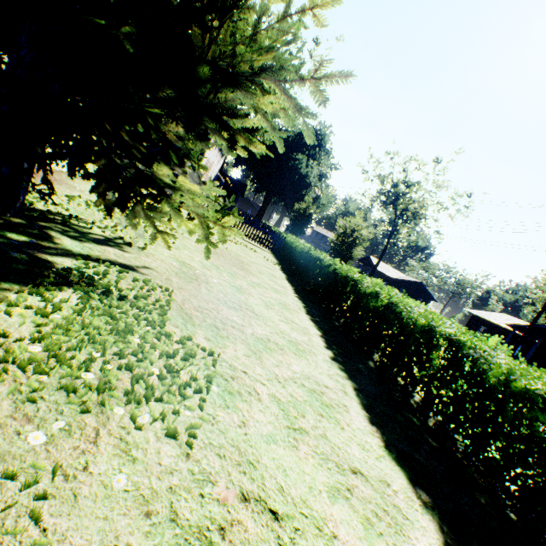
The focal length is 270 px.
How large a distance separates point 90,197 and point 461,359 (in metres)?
9.96

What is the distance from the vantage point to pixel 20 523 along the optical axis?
1291mm

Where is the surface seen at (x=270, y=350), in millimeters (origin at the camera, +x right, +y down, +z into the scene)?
(-35, 1277, 4516)

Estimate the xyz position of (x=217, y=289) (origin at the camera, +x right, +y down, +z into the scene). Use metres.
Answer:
(-1.23, 0.37, 6.09)

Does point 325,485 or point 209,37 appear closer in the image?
point 325,485

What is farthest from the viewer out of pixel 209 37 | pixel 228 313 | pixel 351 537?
pixel 228 313

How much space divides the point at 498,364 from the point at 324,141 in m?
67.0

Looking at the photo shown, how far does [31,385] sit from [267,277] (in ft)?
28.8

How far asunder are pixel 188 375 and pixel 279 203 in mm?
70291

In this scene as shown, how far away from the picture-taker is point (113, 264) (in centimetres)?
457

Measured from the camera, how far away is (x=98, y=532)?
140cm

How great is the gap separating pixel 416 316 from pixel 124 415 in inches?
210

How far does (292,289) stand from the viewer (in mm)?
10836

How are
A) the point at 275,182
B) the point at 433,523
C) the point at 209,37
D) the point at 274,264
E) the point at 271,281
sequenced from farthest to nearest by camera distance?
the point at 275,182
the point at 274,264
the point at 271,281
the point at 209,37
the point at 433,523

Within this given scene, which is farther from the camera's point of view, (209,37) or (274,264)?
(274,264)

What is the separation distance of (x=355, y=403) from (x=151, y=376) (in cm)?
313

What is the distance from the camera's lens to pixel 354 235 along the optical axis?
19.4 meters

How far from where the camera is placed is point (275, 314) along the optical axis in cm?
657

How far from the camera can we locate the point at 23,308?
2.59m

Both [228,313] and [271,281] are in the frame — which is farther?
[271,281]

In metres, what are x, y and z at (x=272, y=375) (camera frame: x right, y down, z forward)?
(-0.01, 1.42, 3.76)

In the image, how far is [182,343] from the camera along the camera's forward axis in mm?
3346

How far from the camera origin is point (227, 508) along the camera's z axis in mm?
1825
